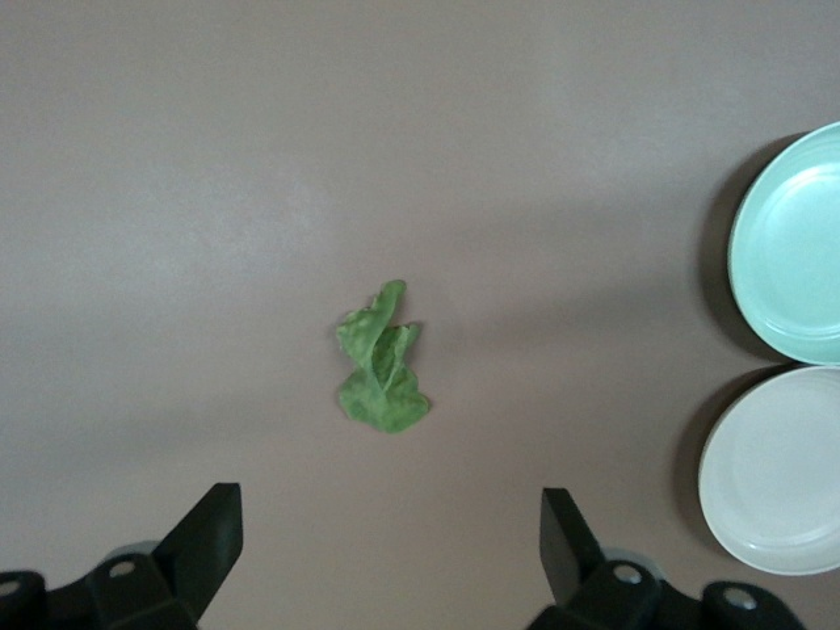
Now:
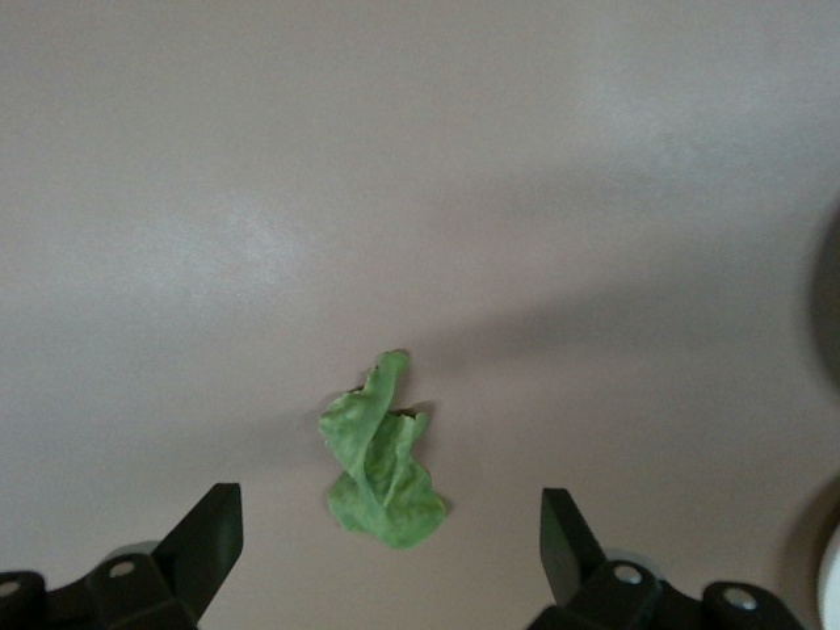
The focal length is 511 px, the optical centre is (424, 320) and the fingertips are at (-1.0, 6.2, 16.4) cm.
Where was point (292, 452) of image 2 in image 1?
[314, 355]
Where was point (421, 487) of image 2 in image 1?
[410, 387]
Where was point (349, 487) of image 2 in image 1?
[358, 380]
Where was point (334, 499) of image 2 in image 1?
[344, 391]
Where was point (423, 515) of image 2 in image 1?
[412, 404]
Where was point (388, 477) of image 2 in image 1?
[388, 370]
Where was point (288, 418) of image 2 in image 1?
[312, 328]
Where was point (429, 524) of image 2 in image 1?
[416, 412]
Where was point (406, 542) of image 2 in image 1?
[397, 425]
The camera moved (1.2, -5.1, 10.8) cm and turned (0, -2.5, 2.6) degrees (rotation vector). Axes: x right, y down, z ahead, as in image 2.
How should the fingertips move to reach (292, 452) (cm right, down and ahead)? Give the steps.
In image 1: (314, 355)
Lens distortion: small
Without the rotation = (314, 355) rotated by (0, 2.5, -2.6) degrees = (339, 359)
Disparity in y = 359 - 452 = -93 px
Pixels from centre = 359 - 320 = 39 px
Depth = (focal length · move down - pixels from centre · move ahead) / disparity = (511 · (-5.1) - 39 · 10.8) / (-93) = (-2606.1 - 421.2) / (-93) = -3027.3 / (-93) = 32.6 cm
Right of the camera = (x - centre x) · depth / focal length = (292 - 424) · 32.6 / 511 = -8.4 cm
Down from the camera = (y - centre y) · depth / focal length = (452 - 320) · 32.6 / 511 = 8.4 cm
From the fingertips = (right, down, depth) - fingertips = (-8.4, 8.4, 32.6) - (-1.0, 6.2, 16.4) = (-7.4, 2.2, 16.2) cm
Would the fingertips close on that exact spot? no
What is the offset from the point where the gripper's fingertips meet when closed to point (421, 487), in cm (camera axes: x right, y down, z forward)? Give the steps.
In image 1: (410, 387)
Lens distortion: small
Without the rotation = (410, 387) rotated by (0, 2.5, -2.6) degrees = (435, 387)
Disparity in y = 387 - 487 = -100 px
Pixels from centre = 387 - 320 = 67 px
Depth = (focal length · move down - pixels from centre · move ahead) / disparity = (511 · (-5.1) - 67 · 10.8) / (-100) = (-2606.1 - 723.6) / (-100) = -3329.7 / (-100) = 33.3 cm
Right of the camera = (x - centre x) · depth / focal length = (421 - 424) · 33.3 / 511 = -0.2 cm
Down from the camera = (y - centre y) · depth / focal length = (487 - 320) · 33.3 / 511 = 10.9 cm
From the fingertips = (right, down, depth) - fingertips = (-0.2, 10.9, 33.3) - (-1.0, 6.2, 16.4) = (0.8, 4.7, 16.9) cm
Would the fingertips close on that exact spot? no
